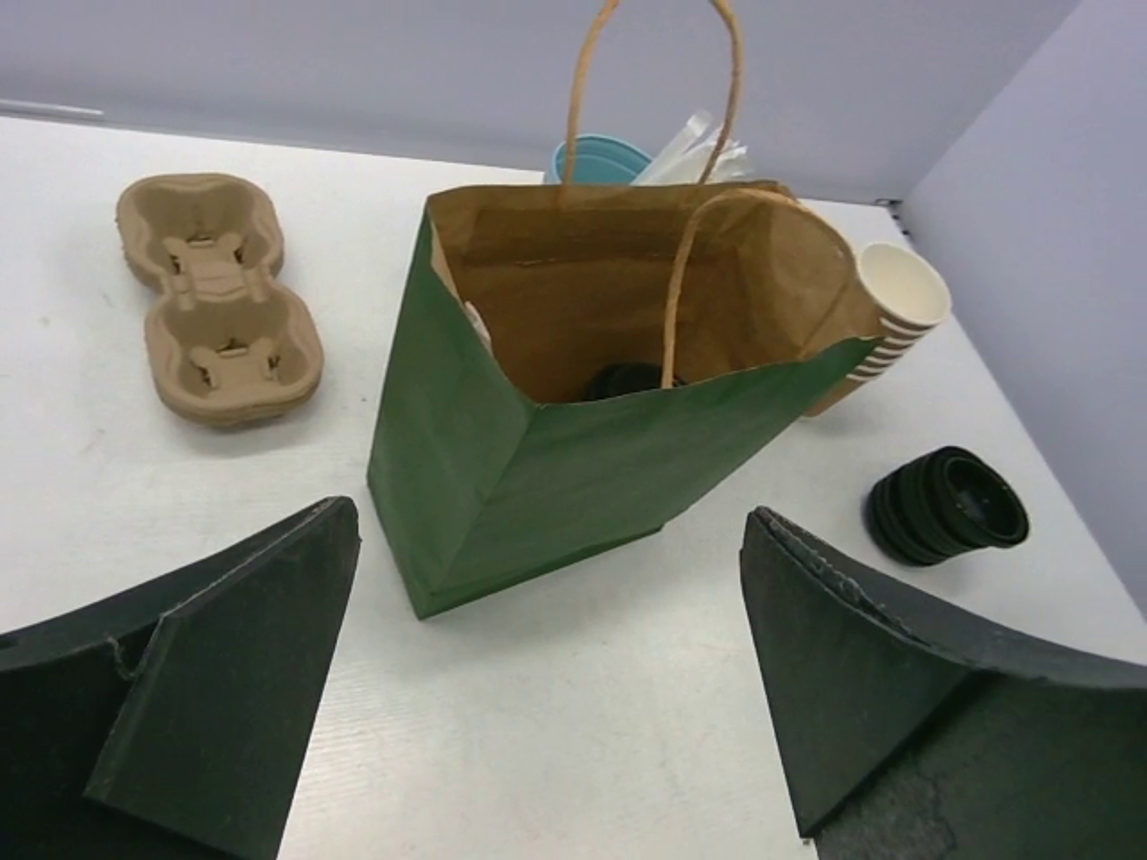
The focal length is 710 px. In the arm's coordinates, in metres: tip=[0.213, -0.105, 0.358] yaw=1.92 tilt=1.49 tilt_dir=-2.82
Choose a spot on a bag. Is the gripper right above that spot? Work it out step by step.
Bag: pixel (504, 479)
Where the gripper would land: (370, 771)
Error right in the picture ~ 0.020 m
Error up in the picture ~ 0.087 m
Picture right, in the arm's axes = (cos(yaw), sin(yaw)) = (cos(1.92), sin(1.92)) = (-0.342, 0.940)
Picture up, in the arm's axes = (-sin(yaw), cos(yaw)) = (-0.940, -0.342)
Move = error right * picture right + error up * picture up = 0.020 * (-0.342, 0.940) + 0.087 * (-0.940, -0.342) = (-0.089, -0.011) m
Goal = tip + move = (0.213, -0.105) + (-0.089, -0.011) = (0.124, -0.116) m
Distance to move = sqrt((-0.089)**2 + (-0.011)**2) = 0.090 m
Lined up (within 0.02 m)? 0.090 >= 0.02, so no
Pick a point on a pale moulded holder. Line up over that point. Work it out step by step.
Pale moulded holder: pixel (233, 339)
Where the gripper would land: (370, 771)
Error right in the picture ~ -0.148 m
Error up in the picture ~ 0.272 m
Picture right, in the arm's axes = (cos(yaw), sin(yaw)) = (cos(1.92), sin(1.92)) = (-0.342, 0.940)
Picture up, in the arm's axes = (-sin(yaw), cos(yaw)) = (-0.940, -0.342)
Move = error right * picture right + error up * picture up = -0.148 * (-0.342, 0.940) + 0.272 * (-0.940, -0.342) = (-0.205, -0.232) m
Goal = tip + move = (0.213, -0.105) + (-0.205, -0.232) = (0.008, -0.337) m
Distance to move = sqrt((-0.205)**2 + (-0.232)**2) = 0.310 m
Lined up to begin with (within 0.02 m)? 0.310 >= 0.02, so no
